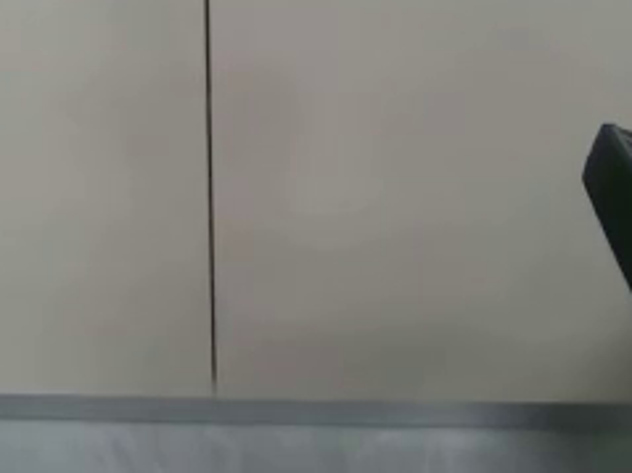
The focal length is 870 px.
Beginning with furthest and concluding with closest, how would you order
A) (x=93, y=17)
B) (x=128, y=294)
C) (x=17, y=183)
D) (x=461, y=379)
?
1. (x=461, y=379)
2. (x=128, y=294)
3. (x=17, y=183)
4. (x=93, y=17)

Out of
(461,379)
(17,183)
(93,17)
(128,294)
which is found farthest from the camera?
(461,379)

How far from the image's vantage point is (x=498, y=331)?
0.739 m

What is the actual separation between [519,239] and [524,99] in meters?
0.127

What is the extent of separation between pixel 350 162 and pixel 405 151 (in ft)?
0.126

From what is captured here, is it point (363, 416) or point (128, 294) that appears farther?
point (363, 416)

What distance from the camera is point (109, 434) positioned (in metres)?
0.855

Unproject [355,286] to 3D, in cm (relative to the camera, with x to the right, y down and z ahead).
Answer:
(3.2, 3.8, 69.1)

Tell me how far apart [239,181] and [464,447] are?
414mm

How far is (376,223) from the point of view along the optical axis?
2.119 ft

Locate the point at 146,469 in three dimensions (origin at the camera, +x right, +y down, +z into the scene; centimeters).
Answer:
(-16.2, 22.4, 83.0)

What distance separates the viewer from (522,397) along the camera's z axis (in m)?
0.800

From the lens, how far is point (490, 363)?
2.515ft

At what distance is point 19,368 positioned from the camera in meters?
0.730

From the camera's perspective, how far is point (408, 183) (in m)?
0.622

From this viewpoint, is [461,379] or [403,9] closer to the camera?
[403,9]

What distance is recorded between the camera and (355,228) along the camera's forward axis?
0.649 meters

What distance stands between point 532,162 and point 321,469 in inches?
15.23

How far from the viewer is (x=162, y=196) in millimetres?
613

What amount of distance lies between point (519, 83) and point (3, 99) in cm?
33.6

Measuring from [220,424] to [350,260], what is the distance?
0.956 ft

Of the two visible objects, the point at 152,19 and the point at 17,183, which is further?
the point at 17,183

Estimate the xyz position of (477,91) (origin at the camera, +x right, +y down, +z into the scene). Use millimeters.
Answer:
(105, -95, 572)
